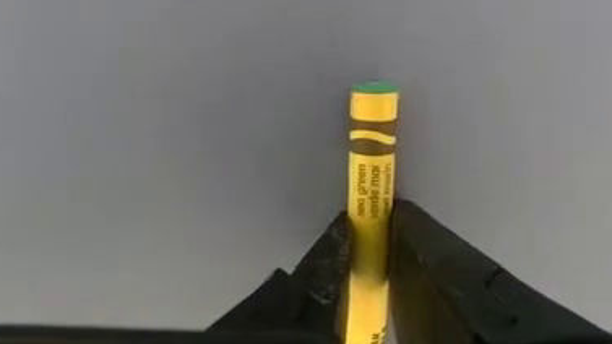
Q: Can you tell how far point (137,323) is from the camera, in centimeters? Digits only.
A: 10.3
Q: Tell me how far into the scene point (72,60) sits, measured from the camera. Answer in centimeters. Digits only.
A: 8.5
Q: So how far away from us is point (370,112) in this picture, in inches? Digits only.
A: 3.5
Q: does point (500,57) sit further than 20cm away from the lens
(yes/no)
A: no
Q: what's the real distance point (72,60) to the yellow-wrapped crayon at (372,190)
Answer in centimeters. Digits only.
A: 5.5
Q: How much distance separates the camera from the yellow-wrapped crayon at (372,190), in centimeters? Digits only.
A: 9.3
